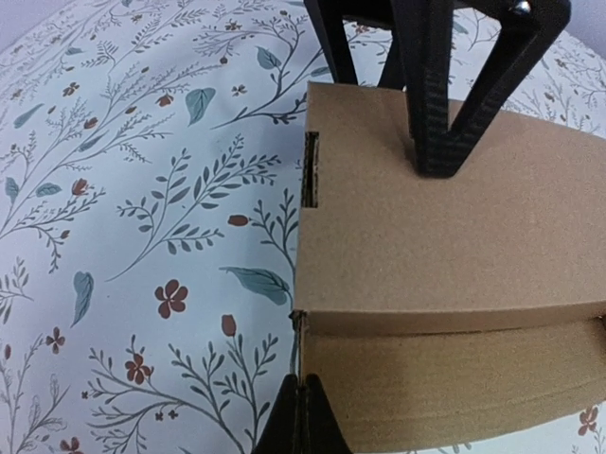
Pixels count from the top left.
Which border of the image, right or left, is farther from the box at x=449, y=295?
left

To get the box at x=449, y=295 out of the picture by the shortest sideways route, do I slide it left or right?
right

